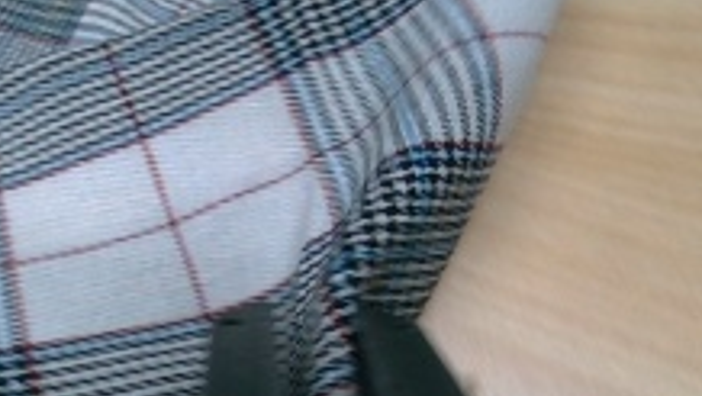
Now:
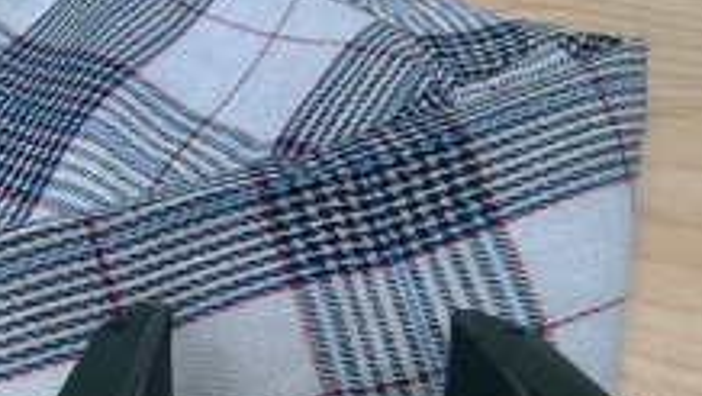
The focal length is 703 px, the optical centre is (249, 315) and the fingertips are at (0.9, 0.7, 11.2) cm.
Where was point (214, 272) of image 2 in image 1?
[213, 78]
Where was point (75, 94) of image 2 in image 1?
out of view
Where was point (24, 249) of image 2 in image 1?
[54, 72]
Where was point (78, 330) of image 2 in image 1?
[103, 133]
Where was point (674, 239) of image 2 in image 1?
[624, 34]
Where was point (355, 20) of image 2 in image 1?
out of view
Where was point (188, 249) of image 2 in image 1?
[190, 63]
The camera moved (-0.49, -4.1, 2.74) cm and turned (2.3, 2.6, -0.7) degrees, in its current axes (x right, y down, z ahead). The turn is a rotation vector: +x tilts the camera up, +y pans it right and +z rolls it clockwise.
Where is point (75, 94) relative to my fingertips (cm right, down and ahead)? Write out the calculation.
In image 1: out of view, so can't triangulate
Estimated depth: about 15.6 cm
Right of the camera = (x - centre x) * depth / focal length = (75 - 249) * 15.6 / 703 = -3.9 cm
Down from the camera = (y - centre y) * depth / focal length = (94 - 315) * 15.6 / 703 = -4.9 cm
Offset = (right, down, depth) - fingertips = (-3.9, -4.9, 15.6) - (0.9, 0.7, 11.2) = (-4.8, -5.6, 4.4) cm
Between the fingers? no
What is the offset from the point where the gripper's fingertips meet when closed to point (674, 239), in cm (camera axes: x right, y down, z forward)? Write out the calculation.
In image 1: (624, 34)
Lens distortion: small
With the camera's turn undone = (624, 34) rotated by (-2.3, -2.6, 0.7) degrees = (582, 76)
Disparity in y = 76 - 239 = -163 px
Pixels from centre = 76 - 315 = -239 px
Depth = (focal length * move down - pixels from centre * move ahead) / disparity = (703 * (-4.1) - (-239) * 2.74) / (-163) = (-2882.3 - (-654.86)) / (-163) = -2227.44 / (-163) = 13.7 cm
Right of the camera = (x - centre x) * depth / focal length = (674 - 249) * 13.7 / 703 = 8.3 cm
Down from the camera = (y - centre y) * depth / focal length = (239 - 315) * 13.7 / 703 = -1.5 cm
Offset = (right, down, depth) - fingertips = (8.3, -1.5, 13.7) - (0.9, 0.7, 11.2) = (7.4, -2.2, 2.5) cm
Between the fingers? no
